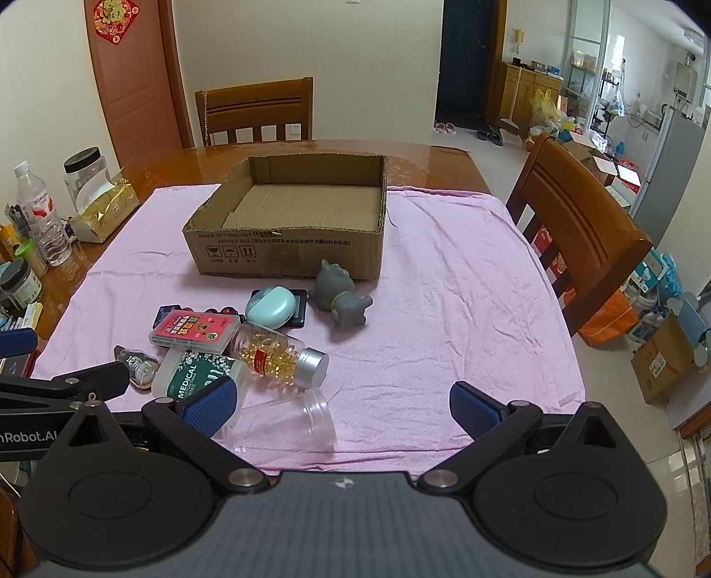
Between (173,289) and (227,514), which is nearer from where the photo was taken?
(227,514)

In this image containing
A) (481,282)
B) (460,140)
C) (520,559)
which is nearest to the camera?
(520,559)

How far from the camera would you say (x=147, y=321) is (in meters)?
0.38

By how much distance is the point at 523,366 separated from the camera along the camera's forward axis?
32.9 cm

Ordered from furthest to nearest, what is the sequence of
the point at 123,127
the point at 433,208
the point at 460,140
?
the point at 460,140 → the point at 123,127 → the point at 433,208

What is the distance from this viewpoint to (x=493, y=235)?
0.49 metres

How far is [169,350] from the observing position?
29.9cm

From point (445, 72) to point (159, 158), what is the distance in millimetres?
3631

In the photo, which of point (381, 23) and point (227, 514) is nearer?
point (227, 514)

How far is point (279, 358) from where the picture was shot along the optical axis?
30.1 centimetres

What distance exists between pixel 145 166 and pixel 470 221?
2.737 ft

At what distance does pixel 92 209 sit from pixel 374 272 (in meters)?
0.55

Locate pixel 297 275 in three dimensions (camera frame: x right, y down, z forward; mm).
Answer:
(-62, -38, 419)

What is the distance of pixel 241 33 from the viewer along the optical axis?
1542 millimetres

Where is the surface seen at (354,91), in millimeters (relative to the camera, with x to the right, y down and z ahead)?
(61, -1427, 1881)

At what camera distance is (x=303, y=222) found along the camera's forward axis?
493 mm

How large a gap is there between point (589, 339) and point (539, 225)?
1.03 meters

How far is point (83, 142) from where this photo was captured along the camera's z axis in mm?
1070

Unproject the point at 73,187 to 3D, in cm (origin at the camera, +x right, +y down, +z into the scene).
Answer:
(-59.3, -25.5, 50.3)

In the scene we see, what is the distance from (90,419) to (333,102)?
2353 millimetres

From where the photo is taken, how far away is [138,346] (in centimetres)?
35.1

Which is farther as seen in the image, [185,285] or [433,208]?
[433,208]

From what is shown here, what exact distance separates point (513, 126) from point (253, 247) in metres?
3.85
